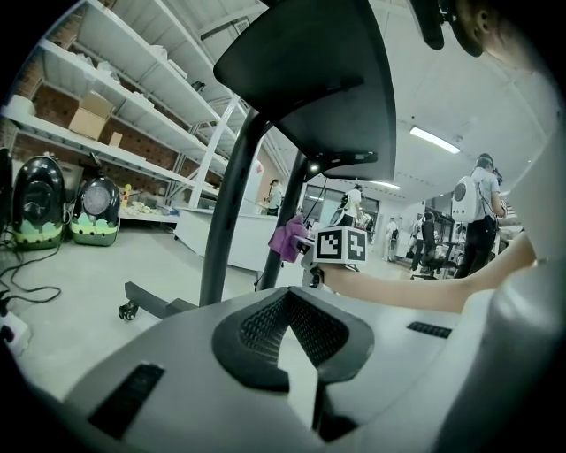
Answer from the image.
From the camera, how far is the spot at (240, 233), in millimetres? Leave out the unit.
880

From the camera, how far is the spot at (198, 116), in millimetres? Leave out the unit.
1240

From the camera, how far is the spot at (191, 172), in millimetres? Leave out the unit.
1823

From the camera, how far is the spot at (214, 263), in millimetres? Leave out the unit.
240

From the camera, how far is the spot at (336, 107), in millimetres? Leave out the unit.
185

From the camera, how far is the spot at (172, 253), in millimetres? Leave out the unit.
785

